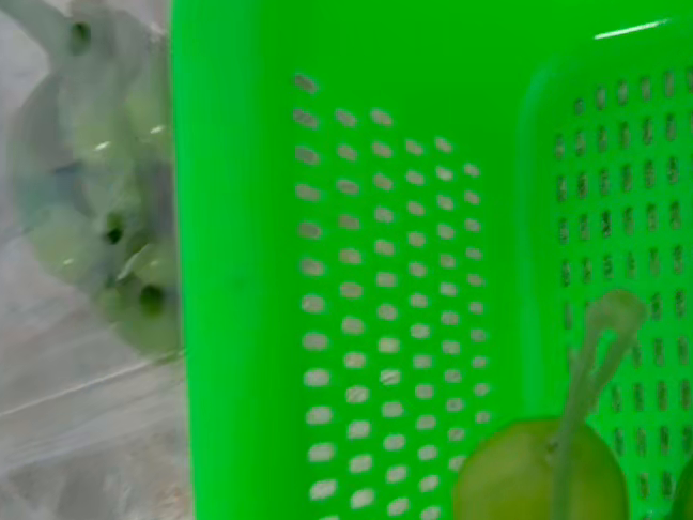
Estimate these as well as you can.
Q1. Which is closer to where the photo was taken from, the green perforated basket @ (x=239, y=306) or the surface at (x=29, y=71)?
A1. Of the two, the green perforated basket @ (x=239, y=306) and the surface at (x=29, y=71), the one nearest the camera is the green perforated basket @ (x=239, y=306).

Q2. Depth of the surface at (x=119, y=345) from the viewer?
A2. From the look of it, the surface at (x=119, y=345) is 30.9 centimetres from the camera.

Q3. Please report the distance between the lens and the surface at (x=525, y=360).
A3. The surface at (x=525, y=360) lies at roughly 20.6 centimetres from the camera.

